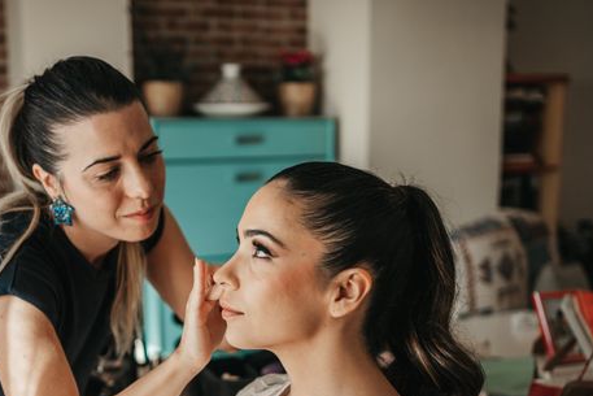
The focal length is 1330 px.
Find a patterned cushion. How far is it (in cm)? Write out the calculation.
Position in the image: (489, 266)
Edge pixels: (487, 217), (493, 310)
Size in pixels = √((493 − 487)² + (310 − 217)²) = 93 px
Actual size ≈ 27.6 cm
Distance = focal length × actual size / size in pixels = 1330 × 27.6 / 93 = 394.7 cm
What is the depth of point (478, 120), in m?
4.502
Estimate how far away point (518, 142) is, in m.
4.764
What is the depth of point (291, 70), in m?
4.360
